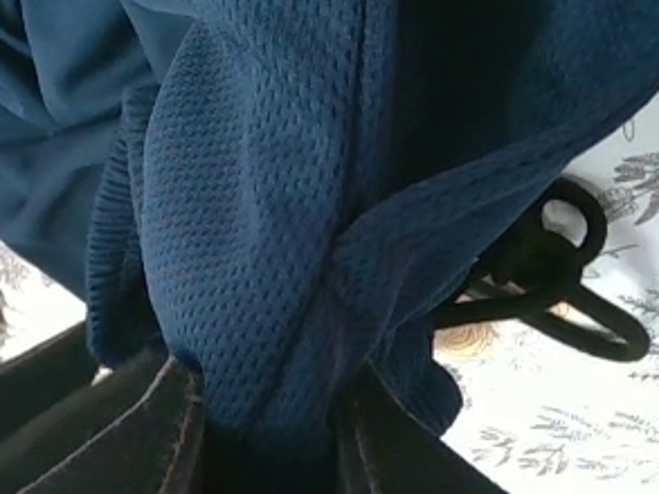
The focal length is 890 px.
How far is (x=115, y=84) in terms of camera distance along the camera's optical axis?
307 millimetres

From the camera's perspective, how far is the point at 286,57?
110 mm

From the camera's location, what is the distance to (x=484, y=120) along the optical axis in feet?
0.435

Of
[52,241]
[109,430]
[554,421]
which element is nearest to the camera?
[109,430]

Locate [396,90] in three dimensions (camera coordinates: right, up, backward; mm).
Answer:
(9, 21, -121)

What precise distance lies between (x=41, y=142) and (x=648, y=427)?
0.249m

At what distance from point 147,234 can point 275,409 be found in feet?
0.101

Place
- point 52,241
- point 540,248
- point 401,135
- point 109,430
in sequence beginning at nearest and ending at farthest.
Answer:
1. point 109,430
2. point 401,135
3. point 540,248
4. point 52,241

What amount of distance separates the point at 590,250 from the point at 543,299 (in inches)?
0.82

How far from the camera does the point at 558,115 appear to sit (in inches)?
5.12

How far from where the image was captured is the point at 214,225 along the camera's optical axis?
114 millimetres

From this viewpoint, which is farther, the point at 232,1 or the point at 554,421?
the point at 554,421

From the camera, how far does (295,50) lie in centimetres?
10.9

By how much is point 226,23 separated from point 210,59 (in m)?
0.011

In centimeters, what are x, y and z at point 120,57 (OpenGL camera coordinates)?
(-7.2, 6.5, -30.1)

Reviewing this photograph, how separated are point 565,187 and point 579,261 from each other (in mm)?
23

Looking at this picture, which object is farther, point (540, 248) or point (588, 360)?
point (588, 360)

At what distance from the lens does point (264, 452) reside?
0.110m

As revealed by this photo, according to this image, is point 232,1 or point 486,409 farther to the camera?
point 486,409

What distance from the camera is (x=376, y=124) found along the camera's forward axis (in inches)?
4.36

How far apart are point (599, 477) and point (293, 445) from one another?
0.257 metres

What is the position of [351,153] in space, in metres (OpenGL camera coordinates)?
(0.003, 0.012, -0.110)

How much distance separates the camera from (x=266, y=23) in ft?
0.361
